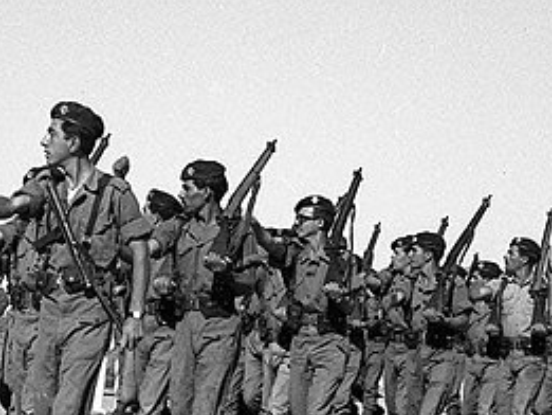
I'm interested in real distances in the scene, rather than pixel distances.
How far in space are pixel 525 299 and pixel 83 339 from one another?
635 cm

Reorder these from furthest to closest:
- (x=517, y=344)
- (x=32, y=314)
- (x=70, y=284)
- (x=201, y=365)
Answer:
(x=517, y=344)
(x=32, y=314)
(x=201, y=365)
(x=70, y=284)

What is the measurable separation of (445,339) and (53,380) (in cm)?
482

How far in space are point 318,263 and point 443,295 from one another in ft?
5.95

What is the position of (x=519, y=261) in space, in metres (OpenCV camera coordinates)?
(2.19, 0.49, 13.13)

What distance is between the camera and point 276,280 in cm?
1217

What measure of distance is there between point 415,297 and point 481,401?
1.26m

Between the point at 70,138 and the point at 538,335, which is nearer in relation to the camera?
the point at 70,138

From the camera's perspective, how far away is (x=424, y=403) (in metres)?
11.4

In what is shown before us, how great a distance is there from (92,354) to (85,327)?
0.15 metres

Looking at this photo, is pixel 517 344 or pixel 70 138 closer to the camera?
pixel 70 138

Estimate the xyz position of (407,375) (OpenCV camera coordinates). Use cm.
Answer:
(111, 142, 1225)

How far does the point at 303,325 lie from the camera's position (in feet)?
34.1

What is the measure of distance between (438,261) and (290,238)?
221 centimetres

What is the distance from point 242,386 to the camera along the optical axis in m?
14.1

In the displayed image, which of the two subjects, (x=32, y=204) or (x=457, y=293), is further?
(x=457, y=293)

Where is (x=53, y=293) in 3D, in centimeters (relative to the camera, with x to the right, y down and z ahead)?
(-117, 45, 759)

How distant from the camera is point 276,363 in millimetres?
12601

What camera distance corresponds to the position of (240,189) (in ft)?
38.3

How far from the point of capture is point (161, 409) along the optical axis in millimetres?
9762

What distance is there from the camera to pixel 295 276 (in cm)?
1058

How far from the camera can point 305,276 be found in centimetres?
1051

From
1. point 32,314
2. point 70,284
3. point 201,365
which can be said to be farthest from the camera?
point 32,314
